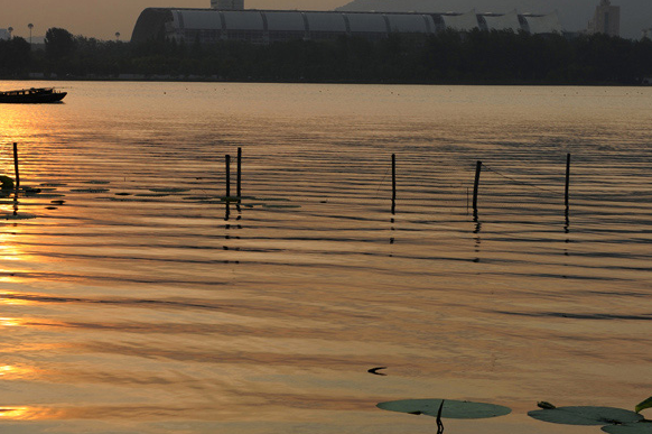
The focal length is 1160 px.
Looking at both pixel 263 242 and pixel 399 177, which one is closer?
pixel 263 242

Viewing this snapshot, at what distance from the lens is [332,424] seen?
1456cm

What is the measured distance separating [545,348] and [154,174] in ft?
133

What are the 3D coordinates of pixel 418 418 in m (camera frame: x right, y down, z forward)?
(1.17, 2.57, 14.90)

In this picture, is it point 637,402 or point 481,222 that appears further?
point 481,222

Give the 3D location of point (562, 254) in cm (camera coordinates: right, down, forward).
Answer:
(639, 99, 3171)

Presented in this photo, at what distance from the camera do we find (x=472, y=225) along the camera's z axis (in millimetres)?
38182

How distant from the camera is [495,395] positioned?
53.2 ft

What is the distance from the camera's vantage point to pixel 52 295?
23.1m

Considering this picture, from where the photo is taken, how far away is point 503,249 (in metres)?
32.4

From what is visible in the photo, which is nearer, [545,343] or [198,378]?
[198,378]

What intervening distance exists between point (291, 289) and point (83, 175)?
3439cm

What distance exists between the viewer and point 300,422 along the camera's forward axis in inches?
575

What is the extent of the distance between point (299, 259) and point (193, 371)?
12515 mm

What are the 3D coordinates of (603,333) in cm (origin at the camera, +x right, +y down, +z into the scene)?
(487, 205, 2075)

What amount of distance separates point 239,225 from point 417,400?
21806mm

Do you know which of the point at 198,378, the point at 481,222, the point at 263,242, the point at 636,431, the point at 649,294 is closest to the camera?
the point at 636,431

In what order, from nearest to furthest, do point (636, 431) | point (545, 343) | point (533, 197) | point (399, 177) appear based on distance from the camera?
point (636, 431) → point (545, 343) → point (533, 197) → point (399, 177)

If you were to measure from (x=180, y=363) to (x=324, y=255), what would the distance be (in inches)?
519

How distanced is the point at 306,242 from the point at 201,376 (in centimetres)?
1614

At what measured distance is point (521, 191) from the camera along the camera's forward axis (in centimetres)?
5268

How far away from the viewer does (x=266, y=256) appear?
97.5ft

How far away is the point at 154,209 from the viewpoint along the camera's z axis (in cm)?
4100
